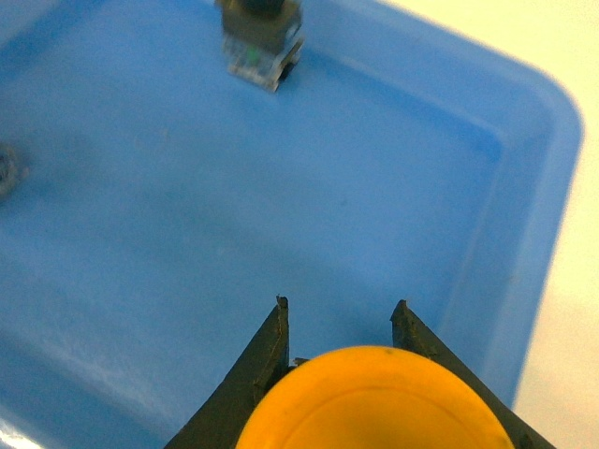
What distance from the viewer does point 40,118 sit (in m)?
0.195

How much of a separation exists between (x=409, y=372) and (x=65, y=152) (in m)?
0.197

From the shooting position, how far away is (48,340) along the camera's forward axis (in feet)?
0.505

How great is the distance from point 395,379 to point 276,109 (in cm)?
18.0

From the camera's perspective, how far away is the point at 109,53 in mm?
218

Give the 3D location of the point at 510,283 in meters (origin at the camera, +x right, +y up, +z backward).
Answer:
(0.084, -0.020, -0.153)

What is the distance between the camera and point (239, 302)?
16.8 centimetres

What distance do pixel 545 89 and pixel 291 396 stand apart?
21.3 centimetres

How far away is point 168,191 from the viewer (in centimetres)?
18.5

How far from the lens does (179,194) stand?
0.185 metres

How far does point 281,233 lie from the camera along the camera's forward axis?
0.602 feet

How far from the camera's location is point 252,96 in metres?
0.215

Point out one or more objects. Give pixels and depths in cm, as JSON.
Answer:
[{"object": "yellow cap", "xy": [374, 403], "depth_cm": 6.2}]

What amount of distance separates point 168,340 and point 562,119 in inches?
8.59

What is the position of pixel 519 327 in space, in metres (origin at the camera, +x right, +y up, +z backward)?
(0.083, -0.037, -0.146)

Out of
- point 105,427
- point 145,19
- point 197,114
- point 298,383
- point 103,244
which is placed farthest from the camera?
point 145,19

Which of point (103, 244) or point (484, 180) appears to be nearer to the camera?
point (103, 244)

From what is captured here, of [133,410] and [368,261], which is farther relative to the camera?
[368,261]
